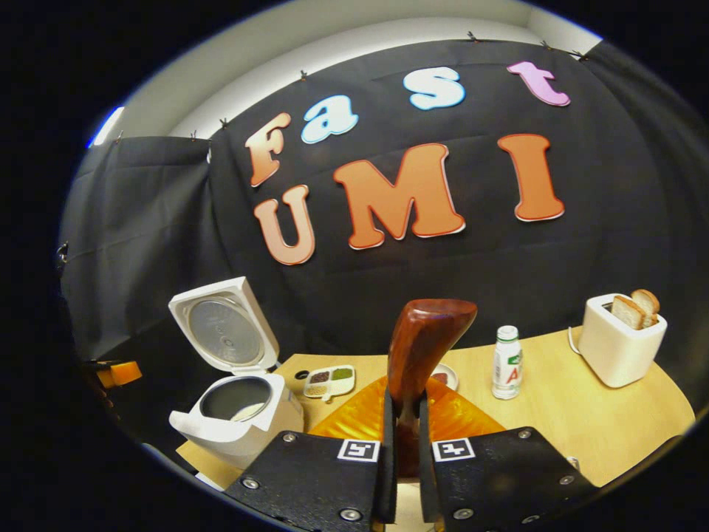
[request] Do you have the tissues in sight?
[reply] no
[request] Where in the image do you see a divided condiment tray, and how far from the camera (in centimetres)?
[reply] column 329, row 380, 64 cm
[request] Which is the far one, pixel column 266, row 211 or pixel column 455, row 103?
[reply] pixel column 266, row 211
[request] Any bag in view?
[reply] no
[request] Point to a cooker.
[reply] column 238, row 414
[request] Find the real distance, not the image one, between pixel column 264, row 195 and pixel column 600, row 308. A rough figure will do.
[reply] 112 cm
